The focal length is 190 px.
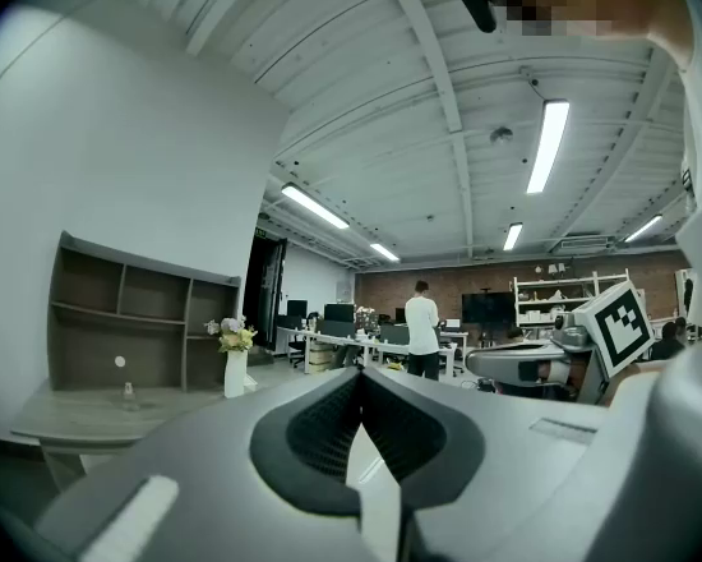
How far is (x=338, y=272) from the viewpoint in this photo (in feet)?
18.70

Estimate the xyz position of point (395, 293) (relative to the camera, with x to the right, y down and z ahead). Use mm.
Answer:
(1272, 357, 5482)

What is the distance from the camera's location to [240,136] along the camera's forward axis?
1.04 m

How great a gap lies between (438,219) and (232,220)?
3.31m

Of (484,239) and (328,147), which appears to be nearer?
(328,147)

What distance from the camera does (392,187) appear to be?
2.54 meters

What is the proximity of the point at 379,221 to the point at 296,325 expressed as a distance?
2595 mm

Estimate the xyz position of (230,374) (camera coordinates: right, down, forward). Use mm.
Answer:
(-563, 440, 776)

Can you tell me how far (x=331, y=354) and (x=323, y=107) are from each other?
3724 millimetres

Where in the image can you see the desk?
(68,413)

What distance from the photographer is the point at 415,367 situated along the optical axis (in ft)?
6.92

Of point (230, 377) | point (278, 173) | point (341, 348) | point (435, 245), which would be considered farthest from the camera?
point (435, 245)

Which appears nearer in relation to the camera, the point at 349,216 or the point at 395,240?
the point at 349,216

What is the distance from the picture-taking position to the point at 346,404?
0.311ft

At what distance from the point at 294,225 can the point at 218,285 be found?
2862mm

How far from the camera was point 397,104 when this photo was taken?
4.270 feet

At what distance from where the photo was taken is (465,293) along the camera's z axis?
15.003 ft

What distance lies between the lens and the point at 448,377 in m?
2.35
